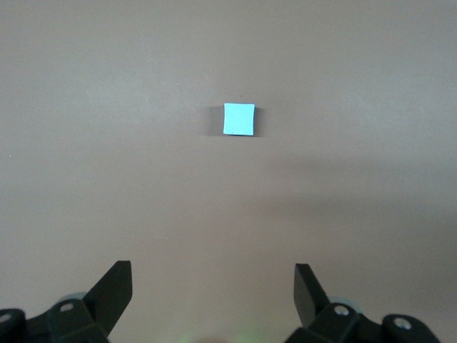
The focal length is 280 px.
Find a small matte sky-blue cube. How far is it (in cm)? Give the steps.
Position in the image: (238, 114)
Edge pixels: (238, 134), (239, 103)
Size in pixels = √((239 - 238)² + (134 - 103)²) = 31 px
True size ≈ 6.0 cm
Depth = focal length · true size / size in pixels = 280 · 6.0 / 31 = 54.2 cm
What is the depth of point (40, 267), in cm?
65.7
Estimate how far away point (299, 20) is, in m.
0.567
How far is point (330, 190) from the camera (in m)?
0.621
